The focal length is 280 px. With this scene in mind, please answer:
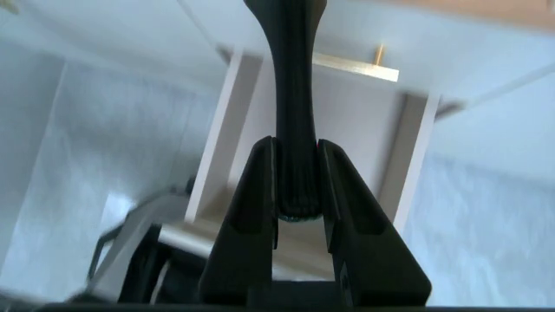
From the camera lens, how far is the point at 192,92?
3.559 feet

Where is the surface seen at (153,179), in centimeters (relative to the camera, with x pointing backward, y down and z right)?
(-109.4, 9.5, -47.4)

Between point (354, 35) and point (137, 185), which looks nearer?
point (354, 35)

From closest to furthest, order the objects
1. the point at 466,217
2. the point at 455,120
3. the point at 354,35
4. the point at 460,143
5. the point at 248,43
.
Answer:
the point at 354,35
the point at 248,43
the point at 455,120
the point at 460,143
the point at 466,217

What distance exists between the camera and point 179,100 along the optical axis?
1.09 meters

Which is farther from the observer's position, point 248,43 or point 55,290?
point 55,290

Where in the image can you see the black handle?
(292, 78)

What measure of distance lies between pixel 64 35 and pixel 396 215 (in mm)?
872

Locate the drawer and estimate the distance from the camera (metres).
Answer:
[227, 121], 0.518 metres

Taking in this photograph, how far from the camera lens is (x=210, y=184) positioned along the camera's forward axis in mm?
518

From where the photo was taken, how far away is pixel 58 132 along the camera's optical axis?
3.779 feet

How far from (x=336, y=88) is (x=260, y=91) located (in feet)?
0.55

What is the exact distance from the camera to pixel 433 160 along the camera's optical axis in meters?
0.93

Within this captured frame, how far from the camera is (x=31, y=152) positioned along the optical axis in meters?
1.09

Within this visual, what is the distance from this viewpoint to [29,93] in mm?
1028

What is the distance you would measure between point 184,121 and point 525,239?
4.014 ft

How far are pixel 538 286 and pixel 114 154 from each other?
5.074 feet

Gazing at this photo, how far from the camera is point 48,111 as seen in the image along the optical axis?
111.0 centimetres

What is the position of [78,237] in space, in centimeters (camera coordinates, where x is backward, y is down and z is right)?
(-114.2, 33.3, -80.5)
